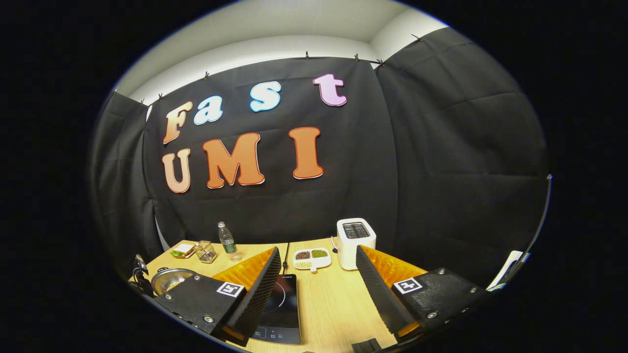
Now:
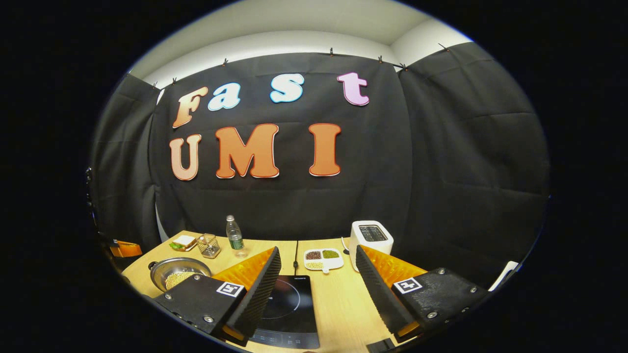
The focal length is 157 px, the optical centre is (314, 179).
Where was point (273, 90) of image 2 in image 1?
[252, 100]
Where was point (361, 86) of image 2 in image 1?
[337, 86]
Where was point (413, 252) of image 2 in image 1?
[408, 248]
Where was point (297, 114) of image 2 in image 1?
[277, 121]
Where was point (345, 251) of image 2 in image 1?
[334, 250]
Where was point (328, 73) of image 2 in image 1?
[304, 77]
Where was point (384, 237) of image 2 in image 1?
[368, 233]
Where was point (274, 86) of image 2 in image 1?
[253, 95]
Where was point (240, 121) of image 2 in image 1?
[224, 133]
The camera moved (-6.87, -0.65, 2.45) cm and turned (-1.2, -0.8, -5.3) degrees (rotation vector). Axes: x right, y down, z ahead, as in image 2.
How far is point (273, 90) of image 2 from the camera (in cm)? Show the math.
Match in image 1: (252, 100)
Lens distortion: too large to triangulate
Depth ≈ 72.4 cm
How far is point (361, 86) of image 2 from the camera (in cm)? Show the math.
Match in image 1: (337, 86)
Lens distortion: too large to triangulate
Depth ≈ 76.7 cm
